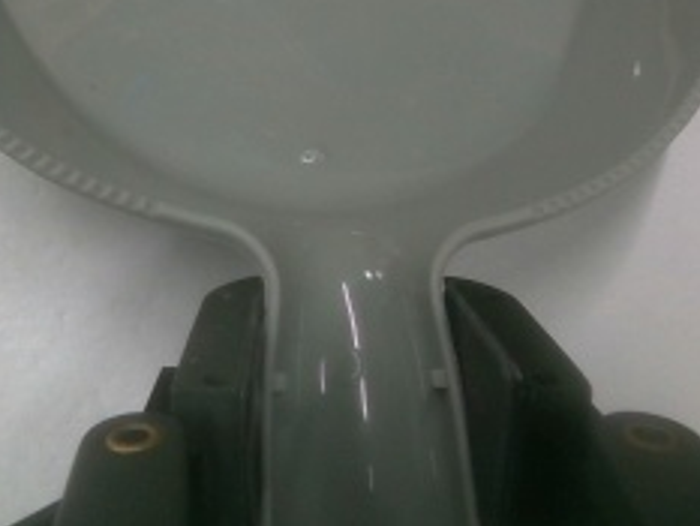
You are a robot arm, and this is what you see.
What is the distance between the camera and the spot at x=127, y=362 in inches? Answer: 4.9
I need to know if the spot at x=85, y=235 is closer than 8 inches to the camera. (Y/N) Answer: Y
Between the spot at x=85, y=235 and the spot at x=76, y=109, what's the distance in inches? Answer: 1.1
Depth to the spot at x=100, y=449, please. Report lengths in inches. Answer: 2.6
Please report the distance between the lens and the spot at x=548, y=320. Report lengths in inches. Answer: 5.7
